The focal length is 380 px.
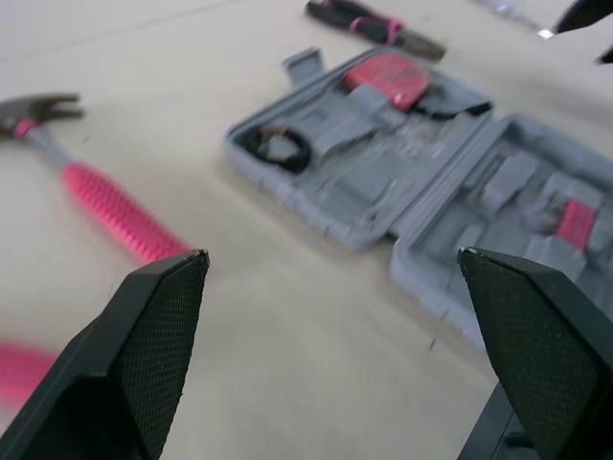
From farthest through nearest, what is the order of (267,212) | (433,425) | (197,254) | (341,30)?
(341,30) > (267,212) > (433,425) > (197,254)

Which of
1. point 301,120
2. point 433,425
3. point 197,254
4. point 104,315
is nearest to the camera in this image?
point 104,315

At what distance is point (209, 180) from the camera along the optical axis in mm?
237

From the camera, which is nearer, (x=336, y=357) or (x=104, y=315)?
(x=104, y=315)

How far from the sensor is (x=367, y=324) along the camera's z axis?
0.189 m

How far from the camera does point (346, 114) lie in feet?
0.928

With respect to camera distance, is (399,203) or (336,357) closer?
(336,357)

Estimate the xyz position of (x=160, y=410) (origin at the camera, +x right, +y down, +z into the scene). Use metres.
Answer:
(-0.027, 0.034, 0.071)

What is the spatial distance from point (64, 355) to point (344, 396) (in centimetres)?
13.2

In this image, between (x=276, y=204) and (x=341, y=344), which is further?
(x=276, y=204)

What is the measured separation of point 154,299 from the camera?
0.070 metres

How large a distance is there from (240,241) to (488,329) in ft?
0.479

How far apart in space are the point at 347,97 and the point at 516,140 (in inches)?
5.40

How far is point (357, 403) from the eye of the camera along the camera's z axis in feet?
0.541

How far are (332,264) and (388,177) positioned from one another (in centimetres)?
7.9

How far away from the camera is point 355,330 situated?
18.6 centimetres

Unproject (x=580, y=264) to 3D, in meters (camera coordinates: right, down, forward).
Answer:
(0.159, 0.020, 0.211)

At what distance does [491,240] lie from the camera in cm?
22.5

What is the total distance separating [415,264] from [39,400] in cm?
16.7

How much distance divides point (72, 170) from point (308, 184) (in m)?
0.135

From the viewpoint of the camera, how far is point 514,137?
0.293 meters

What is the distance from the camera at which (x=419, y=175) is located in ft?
0.831

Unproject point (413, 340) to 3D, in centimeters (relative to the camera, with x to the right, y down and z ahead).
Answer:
(5.5, 5.5, 18.6)
